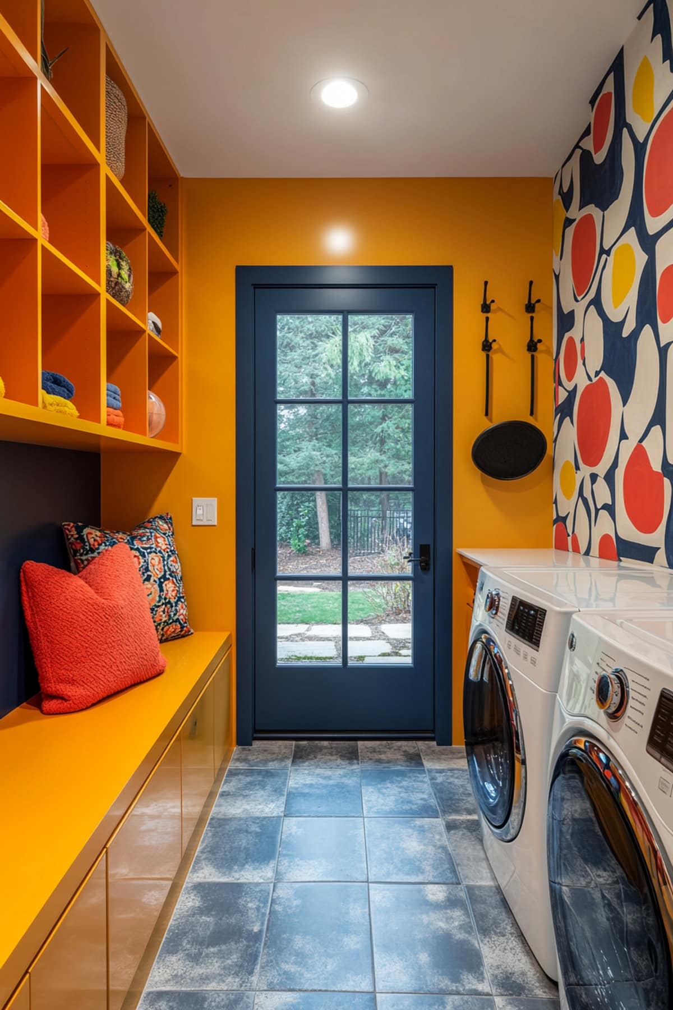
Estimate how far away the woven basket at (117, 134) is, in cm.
198.9
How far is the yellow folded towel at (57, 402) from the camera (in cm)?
151.3
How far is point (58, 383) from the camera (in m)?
1.58
